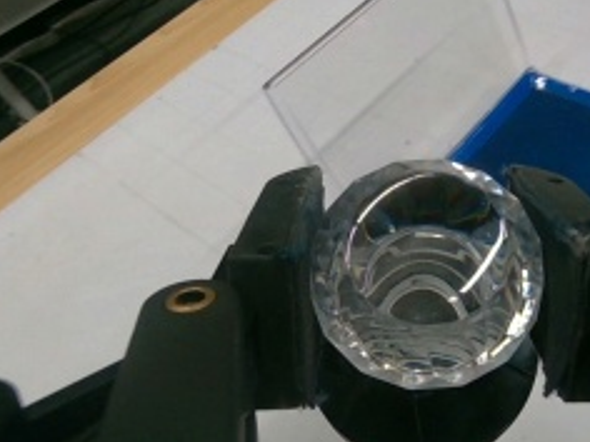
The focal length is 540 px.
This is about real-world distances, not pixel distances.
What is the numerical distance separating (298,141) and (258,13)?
228 mm

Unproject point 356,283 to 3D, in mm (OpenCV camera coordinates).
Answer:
(11, 11, 93)

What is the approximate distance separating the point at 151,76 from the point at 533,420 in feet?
1.212

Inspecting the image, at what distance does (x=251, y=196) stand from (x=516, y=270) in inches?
9.04

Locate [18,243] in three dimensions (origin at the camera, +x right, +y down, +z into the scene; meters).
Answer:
(-0.154, 0.014, 0.337)

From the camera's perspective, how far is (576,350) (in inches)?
3.08

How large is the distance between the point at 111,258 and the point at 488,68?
22.9 cm

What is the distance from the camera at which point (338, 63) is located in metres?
0.227

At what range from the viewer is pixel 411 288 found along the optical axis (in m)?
0.093

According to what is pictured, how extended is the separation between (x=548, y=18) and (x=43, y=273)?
33.5cm

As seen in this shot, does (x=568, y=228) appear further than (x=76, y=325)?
No

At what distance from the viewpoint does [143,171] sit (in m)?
0.346

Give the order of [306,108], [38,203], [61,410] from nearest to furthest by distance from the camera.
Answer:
[61,410] → [306,108] → [38,203]

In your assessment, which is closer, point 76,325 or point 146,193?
point 76,325

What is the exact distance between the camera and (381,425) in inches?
3.68

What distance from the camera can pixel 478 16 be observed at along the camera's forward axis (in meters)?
0.267

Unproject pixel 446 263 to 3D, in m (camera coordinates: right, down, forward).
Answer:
(0.027, 0.007, 0.093)

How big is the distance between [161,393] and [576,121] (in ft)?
0.838

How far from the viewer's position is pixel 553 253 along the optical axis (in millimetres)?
84

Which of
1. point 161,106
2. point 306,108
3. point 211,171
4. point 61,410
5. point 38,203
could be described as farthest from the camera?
point 161,106

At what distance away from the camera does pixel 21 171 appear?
410 mm

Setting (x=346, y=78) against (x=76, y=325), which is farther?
(x=76, y=325)

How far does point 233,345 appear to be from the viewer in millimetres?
70
